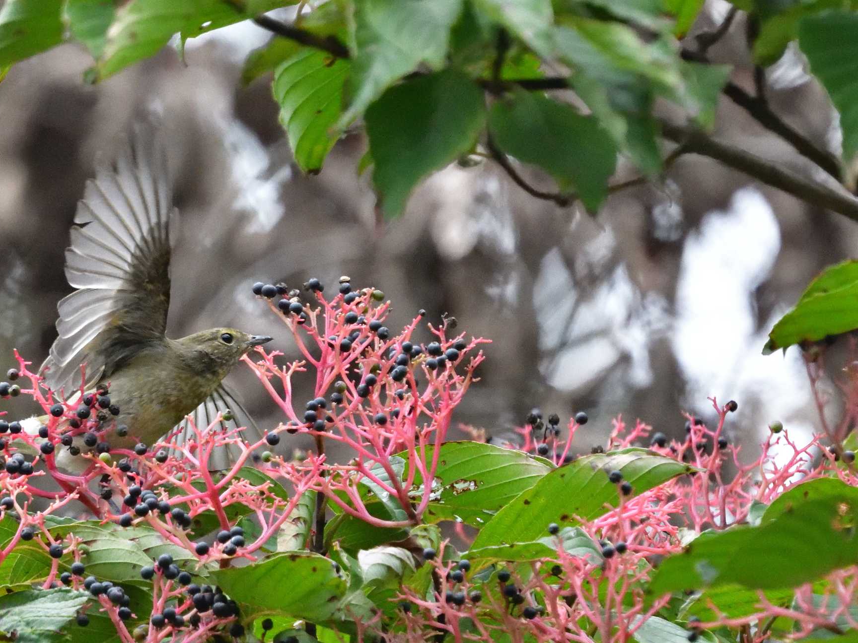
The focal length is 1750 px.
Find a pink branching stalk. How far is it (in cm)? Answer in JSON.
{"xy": [371, 397], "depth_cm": 54.0}
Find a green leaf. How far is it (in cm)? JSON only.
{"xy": [577, 493], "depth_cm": 52.3}
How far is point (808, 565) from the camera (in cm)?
41.1
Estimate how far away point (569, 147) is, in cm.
40.4
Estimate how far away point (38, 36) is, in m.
0.43
